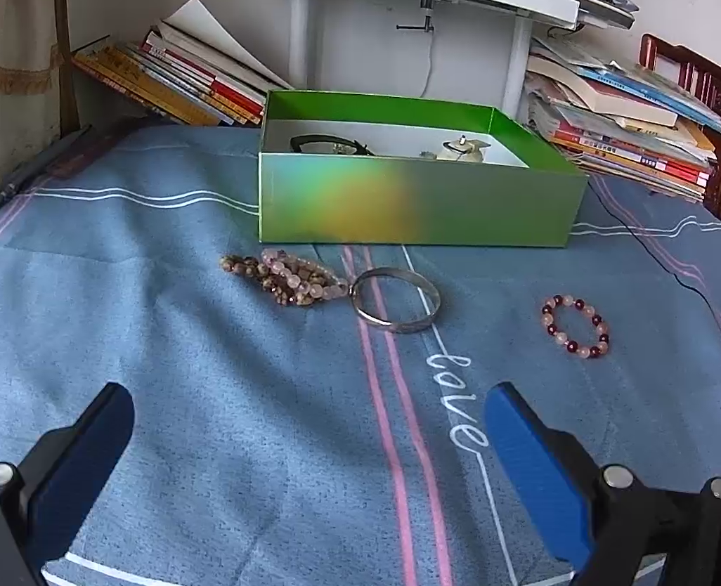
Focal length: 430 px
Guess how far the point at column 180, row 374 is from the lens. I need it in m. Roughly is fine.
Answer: The camera is 0.21 m from the point at column 180, row 374.
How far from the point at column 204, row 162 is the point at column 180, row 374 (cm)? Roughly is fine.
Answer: Straight line: 29 cm.
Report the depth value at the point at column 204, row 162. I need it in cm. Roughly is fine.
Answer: It's about 42 cm away.
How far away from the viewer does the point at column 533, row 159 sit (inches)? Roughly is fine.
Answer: Close to 16 in.
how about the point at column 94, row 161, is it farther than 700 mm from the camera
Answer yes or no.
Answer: No.
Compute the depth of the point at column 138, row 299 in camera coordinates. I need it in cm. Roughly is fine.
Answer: I'd say 25 cm.
